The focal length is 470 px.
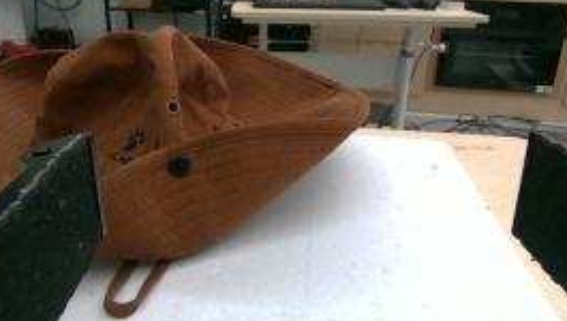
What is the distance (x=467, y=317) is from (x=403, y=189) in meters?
0.14

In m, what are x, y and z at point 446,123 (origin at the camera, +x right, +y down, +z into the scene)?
(0.899, -0.212, 2.623)

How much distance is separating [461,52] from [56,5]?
107.58 inches

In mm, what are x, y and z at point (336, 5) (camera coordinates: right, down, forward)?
(178, -520, 1534)

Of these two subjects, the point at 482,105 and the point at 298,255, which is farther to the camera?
the point at 482,105

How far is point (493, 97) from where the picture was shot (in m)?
2.68

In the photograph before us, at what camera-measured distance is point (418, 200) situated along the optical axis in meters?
0.35

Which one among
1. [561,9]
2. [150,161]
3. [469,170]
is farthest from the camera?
[561,9]

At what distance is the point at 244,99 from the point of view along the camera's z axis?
46.6cm

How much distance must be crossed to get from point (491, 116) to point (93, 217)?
114.46 inches

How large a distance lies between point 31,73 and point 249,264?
29.8cm

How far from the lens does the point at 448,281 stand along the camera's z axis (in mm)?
267

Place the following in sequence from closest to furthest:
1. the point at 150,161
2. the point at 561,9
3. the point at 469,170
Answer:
the point at 150,161 < the point at 469,170 < the point at 561,9

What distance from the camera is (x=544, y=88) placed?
2.61 metres

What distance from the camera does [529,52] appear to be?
2563 mm

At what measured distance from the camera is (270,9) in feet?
4.84

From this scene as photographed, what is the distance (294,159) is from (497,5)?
2630 millimetres

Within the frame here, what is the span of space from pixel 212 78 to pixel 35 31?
343.1cm

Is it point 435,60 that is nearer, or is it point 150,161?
point 150,161

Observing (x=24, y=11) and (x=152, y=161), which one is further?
(x=24, y=11)

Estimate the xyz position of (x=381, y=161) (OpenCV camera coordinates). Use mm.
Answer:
(85, 0, 414)

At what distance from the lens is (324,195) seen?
0.35 m

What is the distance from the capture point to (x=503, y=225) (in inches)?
13.30
